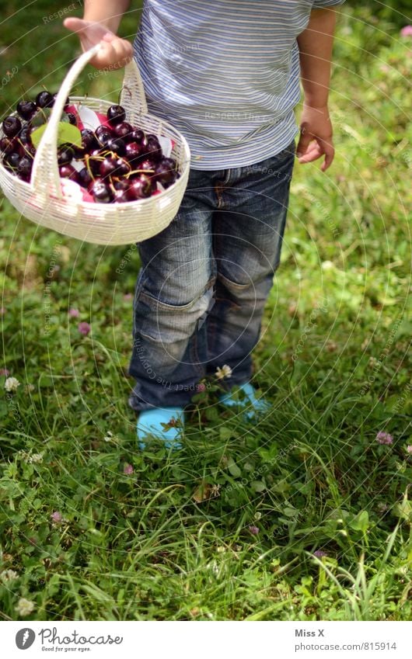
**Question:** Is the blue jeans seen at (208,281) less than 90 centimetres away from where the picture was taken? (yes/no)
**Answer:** No.

